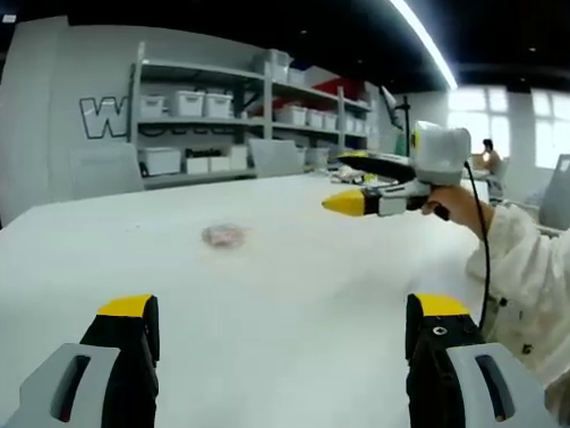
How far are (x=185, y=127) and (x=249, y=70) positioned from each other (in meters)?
1.361

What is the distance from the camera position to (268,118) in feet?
8.760

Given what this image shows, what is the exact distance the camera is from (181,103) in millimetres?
1937

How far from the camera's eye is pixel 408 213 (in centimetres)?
61.0

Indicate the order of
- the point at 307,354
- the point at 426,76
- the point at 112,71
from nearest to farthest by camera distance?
1. the point at 307,354
2. the point at 112,71
3. the point at 426,76

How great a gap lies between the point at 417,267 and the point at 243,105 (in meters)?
3.260

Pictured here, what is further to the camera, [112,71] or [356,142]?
[356,142]

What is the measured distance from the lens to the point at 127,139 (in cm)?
216.8

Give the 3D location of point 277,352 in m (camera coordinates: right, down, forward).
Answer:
(-0.006, 0.120, 0.183)

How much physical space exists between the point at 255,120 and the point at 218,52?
127.4 centimetres

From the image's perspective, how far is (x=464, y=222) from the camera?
0.876ft

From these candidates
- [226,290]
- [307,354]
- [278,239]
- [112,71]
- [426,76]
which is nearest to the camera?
[307,354]

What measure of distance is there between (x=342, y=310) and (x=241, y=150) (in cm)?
274.6

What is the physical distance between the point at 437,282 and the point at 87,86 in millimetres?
3073

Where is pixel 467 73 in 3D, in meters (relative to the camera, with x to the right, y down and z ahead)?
(4.145, -3.010, 3.486)

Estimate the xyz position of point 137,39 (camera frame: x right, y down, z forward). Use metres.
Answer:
(-1.773, -2.036, 1.877)

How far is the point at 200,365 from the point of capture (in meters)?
0.161

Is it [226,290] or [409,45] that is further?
[409,45]

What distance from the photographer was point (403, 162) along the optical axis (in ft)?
1.081

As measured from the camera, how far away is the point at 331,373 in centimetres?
15.8

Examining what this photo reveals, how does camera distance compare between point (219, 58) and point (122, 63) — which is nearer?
point (122, 63)

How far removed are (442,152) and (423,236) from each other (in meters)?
0.254

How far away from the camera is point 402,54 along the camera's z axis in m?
3.405
